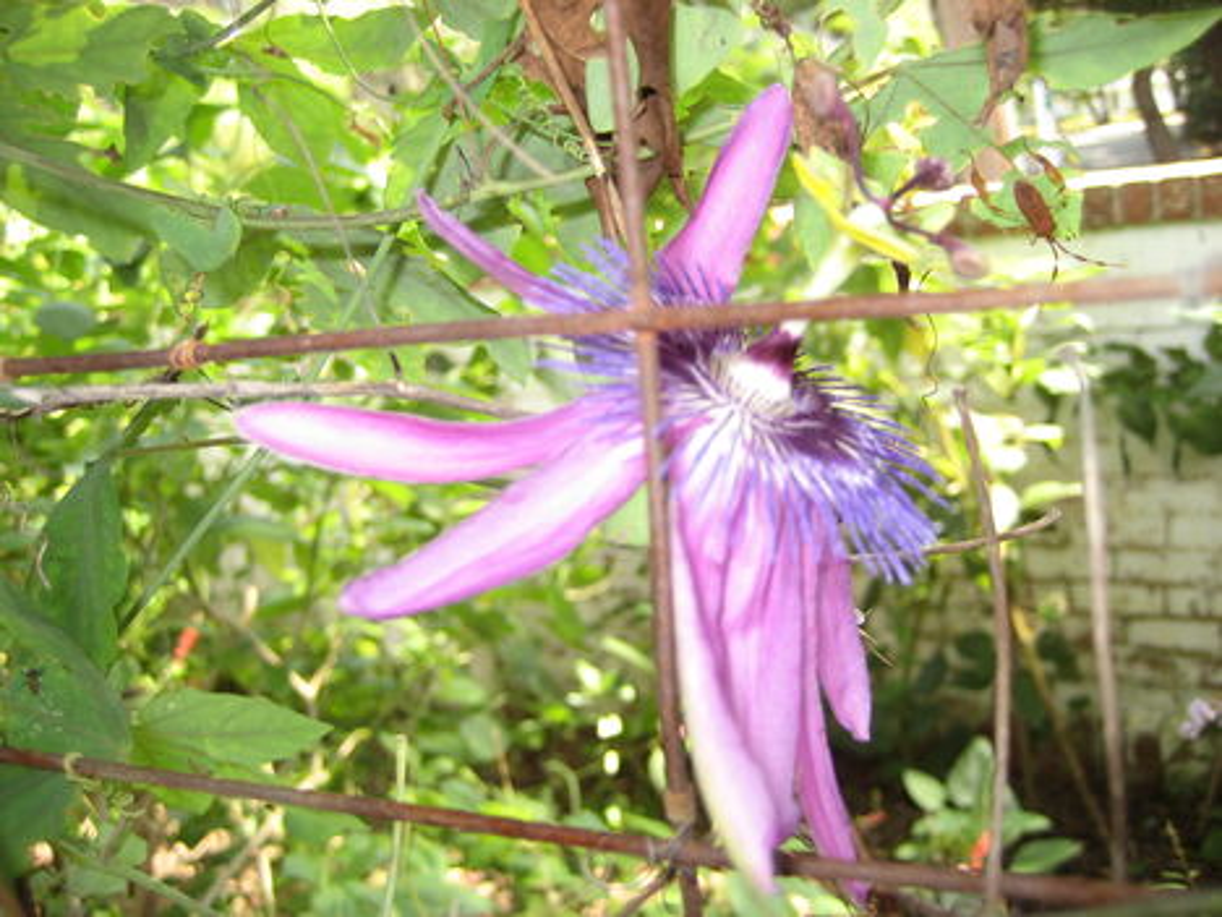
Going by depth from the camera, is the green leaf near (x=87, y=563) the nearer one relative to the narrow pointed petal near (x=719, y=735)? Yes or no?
no
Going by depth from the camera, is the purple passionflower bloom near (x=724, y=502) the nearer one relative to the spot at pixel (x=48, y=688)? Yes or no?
yes
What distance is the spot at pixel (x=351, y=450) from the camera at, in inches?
The spot at pixel (x=351, y=450) sits about 11.1 in away.
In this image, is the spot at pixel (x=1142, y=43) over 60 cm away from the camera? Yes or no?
no
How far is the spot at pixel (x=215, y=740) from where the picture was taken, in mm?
Around 389 mm.
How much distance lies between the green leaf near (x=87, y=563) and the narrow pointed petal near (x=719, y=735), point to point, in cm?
About 16.7 cm, straight-line.
